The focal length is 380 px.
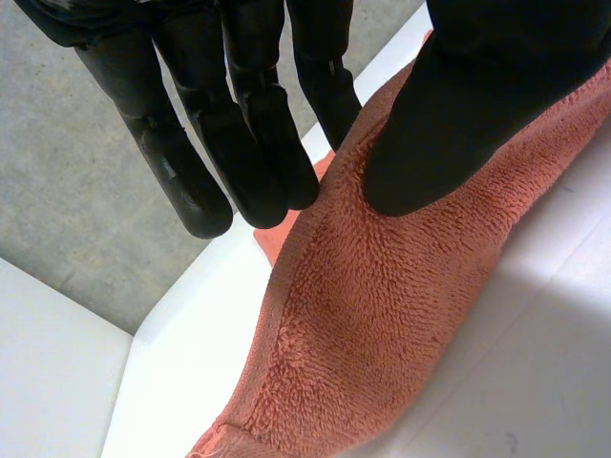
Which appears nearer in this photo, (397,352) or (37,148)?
(397,352)

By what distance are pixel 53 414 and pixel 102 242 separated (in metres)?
0.275

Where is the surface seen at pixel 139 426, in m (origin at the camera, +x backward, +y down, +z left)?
(-0.373, 0.196, 0.167)

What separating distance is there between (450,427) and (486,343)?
0.114ft

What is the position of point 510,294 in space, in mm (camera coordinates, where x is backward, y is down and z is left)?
(-153, 26, -84)

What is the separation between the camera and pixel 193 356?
391 millimetres

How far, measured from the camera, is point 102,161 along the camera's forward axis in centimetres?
57.3

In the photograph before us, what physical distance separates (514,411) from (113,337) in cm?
60.5

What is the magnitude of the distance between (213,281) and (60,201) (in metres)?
0.282

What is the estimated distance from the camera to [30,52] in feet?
1.688

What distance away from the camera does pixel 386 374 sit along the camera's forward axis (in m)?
0.138

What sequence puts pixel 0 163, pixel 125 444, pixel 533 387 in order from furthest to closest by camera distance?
pixel 0 163 > pixel 125 444 > pixel 533 387

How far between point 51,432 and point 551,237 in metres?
0.477

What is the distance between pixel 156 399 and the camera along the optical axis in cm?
38.9

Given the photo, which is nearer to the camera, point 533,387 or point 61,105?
point 533,387

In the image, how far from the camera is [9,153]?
53.5 cm

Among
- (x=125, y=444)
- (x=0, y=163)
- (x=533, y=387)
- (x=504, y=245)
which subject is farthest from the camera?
(x=0, y=163)

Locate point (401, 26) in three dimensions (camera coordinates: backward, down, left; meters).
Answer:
(-0.658, -0.365, -0.168)

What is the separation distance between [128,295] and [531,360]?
633mm

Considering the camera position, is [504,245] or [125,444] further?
[125,444]

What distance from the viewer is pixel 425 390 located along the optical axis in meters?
0.145

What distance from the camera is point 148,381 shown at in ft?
1.442

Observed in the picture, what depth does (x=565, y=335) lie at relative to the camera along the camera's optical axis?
0.424 ft
